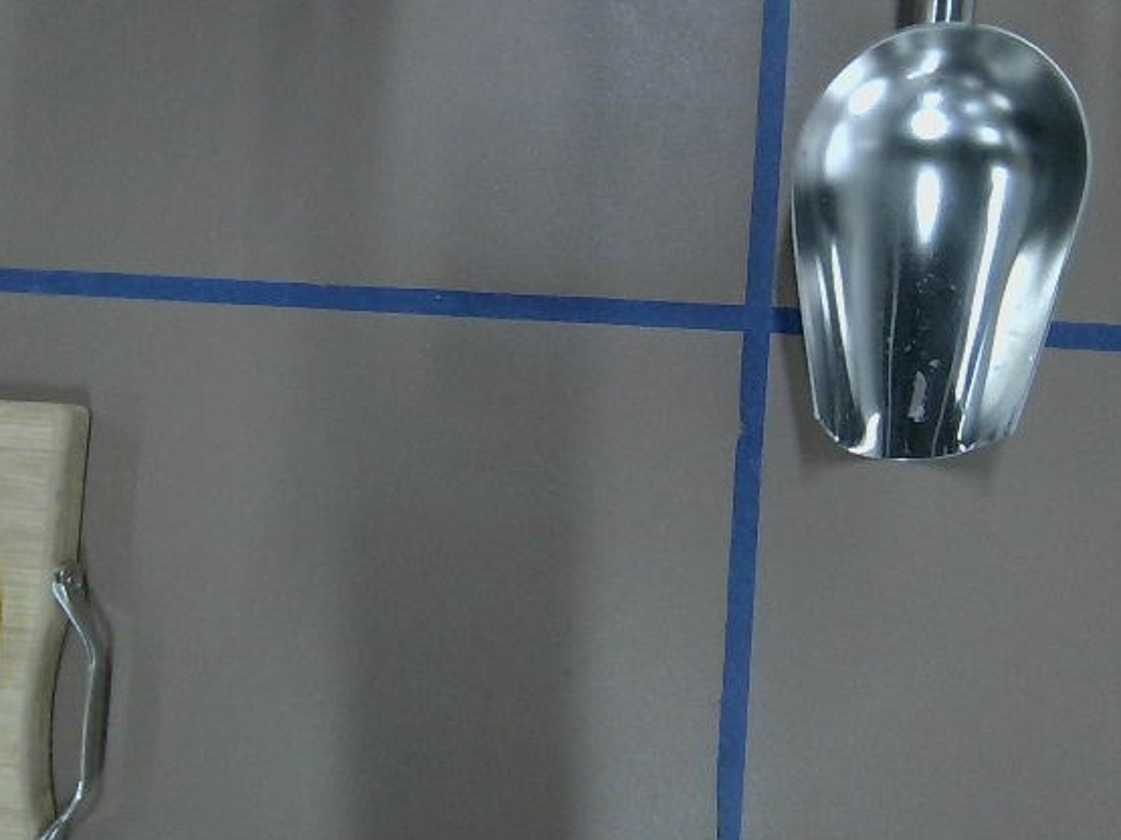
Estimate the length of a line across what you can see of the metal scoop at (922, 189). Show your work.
True size ≈ 9.9 cm
Edges: (794, 189), (1085, 189)
Apparent size = 1085 - 794 = 291 px
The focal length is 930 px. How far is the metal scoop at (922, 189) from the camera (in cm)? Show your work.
Depth = focal length * true size / apparent size = 930 * 9.9 / 291 = 31.6 cm
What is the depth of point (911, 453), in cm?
33.4
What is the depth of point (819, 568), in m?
0.36
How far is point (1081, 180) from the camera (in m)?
0.33
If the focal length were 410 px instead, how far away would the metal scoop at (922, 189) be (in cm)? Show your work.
Depth = focal length * true size / apparent size = 410 * 9.9 / 291 = 13.9 cm
